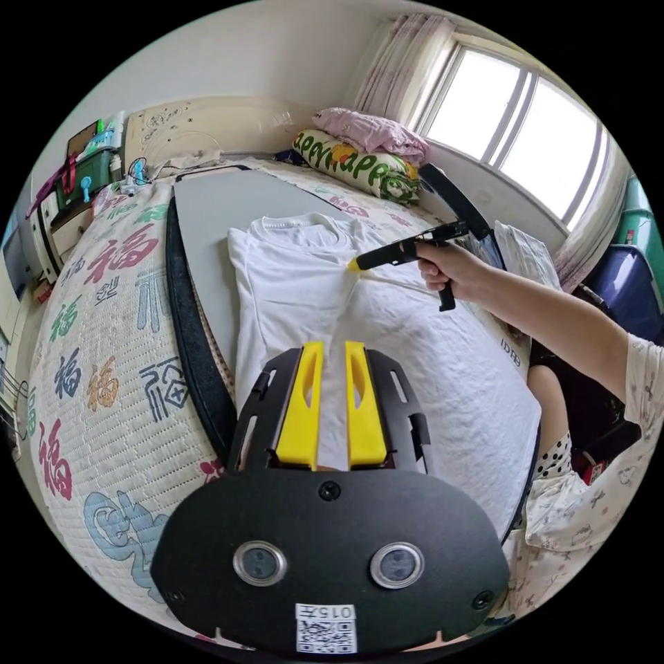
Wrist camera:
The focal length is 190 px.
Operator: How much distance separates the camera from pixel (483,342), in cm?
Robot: 32.8 centimeters
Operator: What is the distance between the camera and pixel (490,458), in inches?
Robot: 7.4 inches
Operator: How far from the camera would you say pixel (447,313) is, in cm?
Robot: 34.0 centimeters
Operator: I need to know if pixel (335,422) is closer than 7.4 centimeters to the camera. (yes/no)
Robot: No
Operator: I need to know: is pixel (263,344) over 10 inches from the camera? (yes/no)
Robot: No
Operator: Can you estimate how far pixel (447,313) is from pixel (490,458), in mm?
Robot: 266 millimeters
